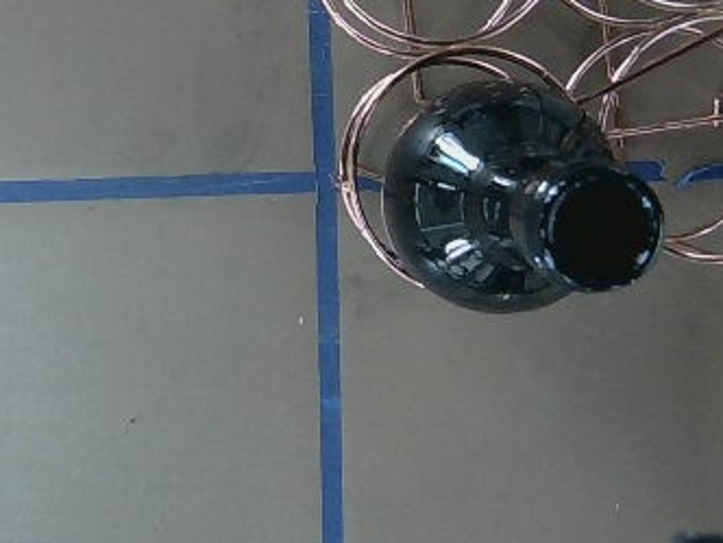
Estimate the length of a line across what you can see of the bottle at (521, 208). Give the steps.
Real size ≈ 6.9 cm
Opposite edges: (489, 81), (545, 303)
Size in pixels = √((545 − 489)² + (303 − 81)²) = 229 px
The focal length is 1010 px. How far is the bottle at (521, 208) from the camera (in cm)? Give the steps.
Distance from the camera = focal length × real size / size in pixels = 1010 × 6.9 / 229 = 30.4 cm
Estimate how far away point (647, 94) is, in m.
0.46
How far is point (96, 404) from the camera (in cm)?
47.2
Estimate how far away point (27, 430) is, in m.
0.47
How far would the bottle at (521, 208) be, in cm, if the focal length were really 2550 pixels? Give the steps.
Distance from the camera = focal length × real size / size in pixels = 2550 × 6.9 / 229 = 76.8 cm
